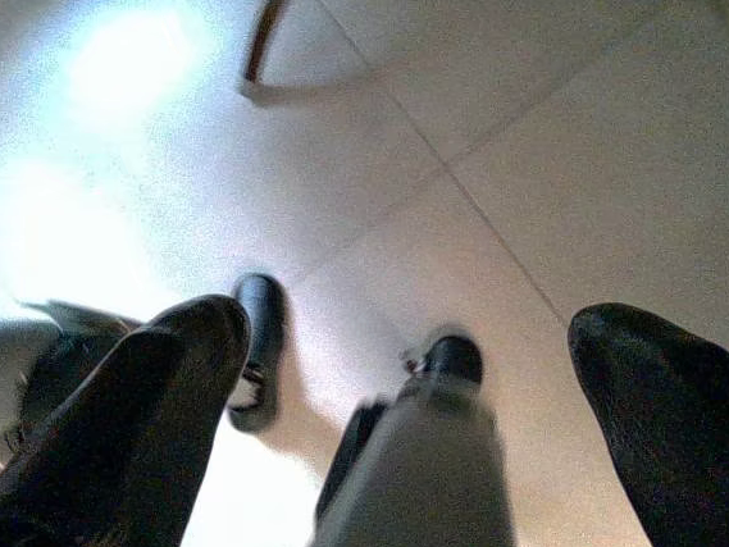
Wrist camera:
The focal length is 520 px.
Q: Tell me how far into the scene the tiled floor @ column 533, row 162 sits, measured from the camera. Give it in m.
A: 0.58 m
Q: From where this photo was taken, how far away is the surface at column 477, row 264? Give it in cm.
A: 59 cm
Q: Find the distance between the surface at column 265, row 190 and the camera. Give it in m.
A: 0.61 m
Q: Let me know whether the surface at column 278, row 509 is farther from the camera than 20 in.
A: yes
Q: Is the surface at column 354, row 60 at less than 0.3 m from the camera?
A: no
